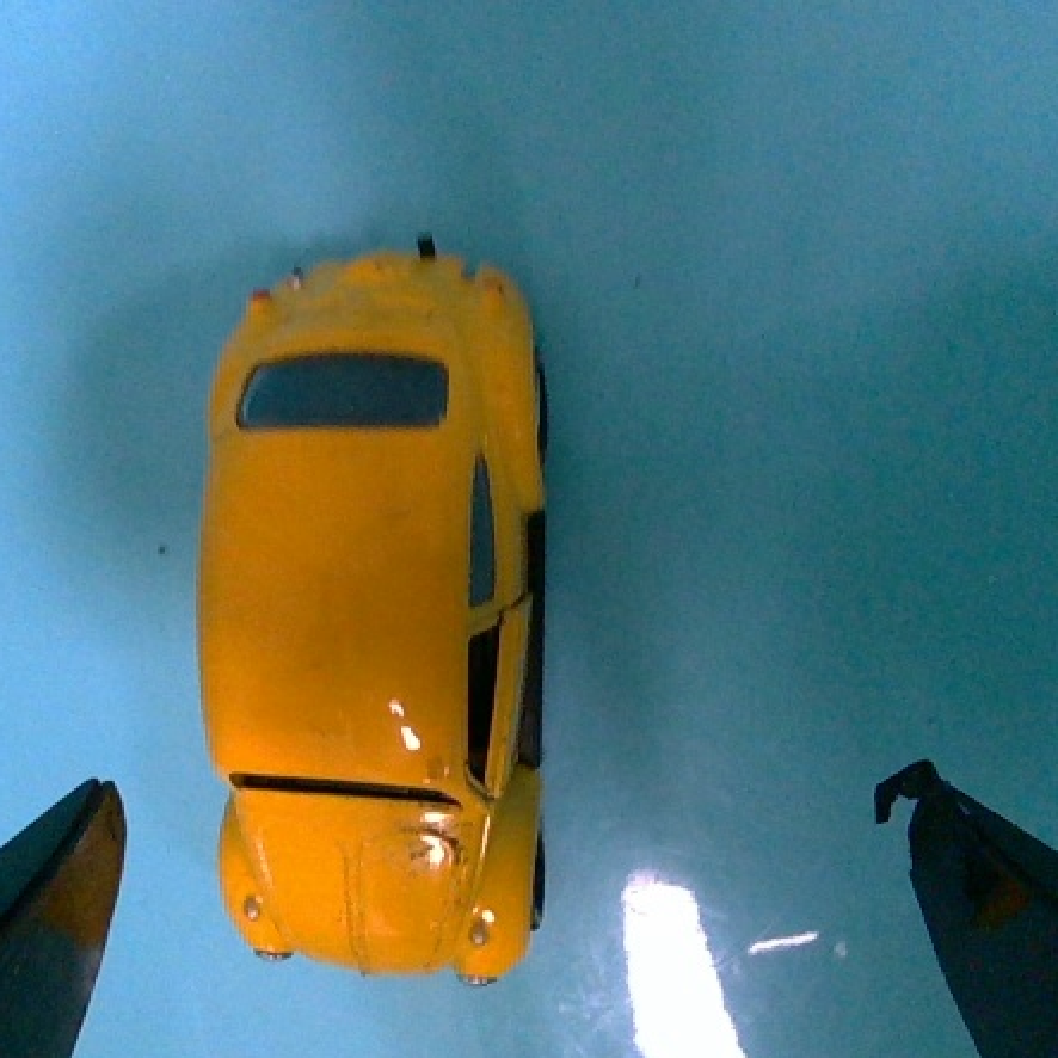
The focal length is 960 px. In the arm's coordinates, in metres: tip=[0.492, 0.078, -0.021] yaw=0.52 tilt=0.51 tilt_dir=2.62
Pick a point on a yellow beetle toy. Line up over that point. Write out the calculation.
Yellow beetle toy: pixel (368, 610)
Where the gripper would land: (517, 747)
Offset right in the image ≈ -0.016 m
Offset up in the image ≈ 0.017 m
Image right, in the arm's axes = (cos(yaw), sin(yaw)) = (cos(0.52), sin(0.52)) = (0.868, 0.497)
Image up, in the arm's axes = (-sin(yaw), cos(yaw)) = (-0.497, 0.868)
Move = offset right · image right + offset up · image up = -0.016 · (0.868, 0.497) + 0.017 · (-0.497, 0.868) = (-0.022, 0.007) m
New position = tip + move = (0.492, 0.078) + (-0.022, 0.007) = (0.470, 0.085) m
Length of the move = √((-0.022)² + 0.007²) = 0.023 m
Lined up before the move (within 0.02 m)? 0.023 ≥ 0.02, so no
